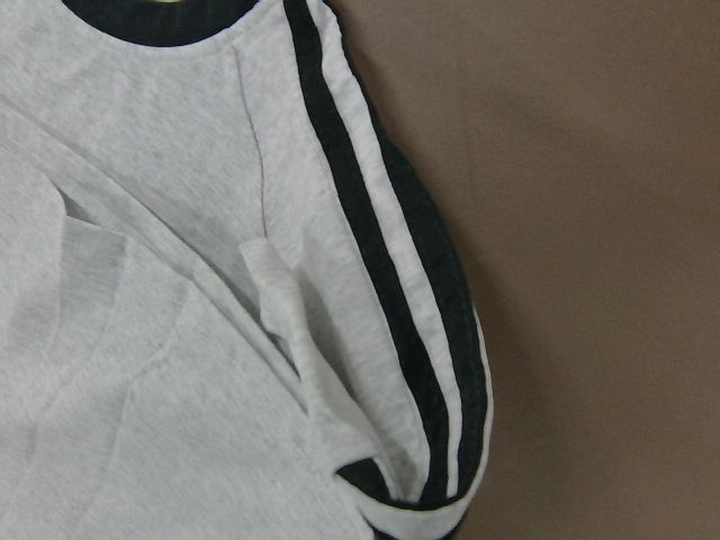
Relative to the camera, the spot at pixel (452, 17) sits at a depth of 19.7 cm.
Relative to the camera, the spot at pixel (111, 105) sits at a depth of 23.7 cm.
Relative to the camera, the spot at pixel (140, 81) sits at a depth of 23.2 cm.
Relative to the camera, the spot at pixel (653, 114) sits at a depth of 18.0 cm.
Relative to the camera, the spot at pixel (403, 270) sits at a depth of 20.1 cm.
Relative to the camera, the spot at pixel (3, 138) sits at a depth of 25.6 cm.
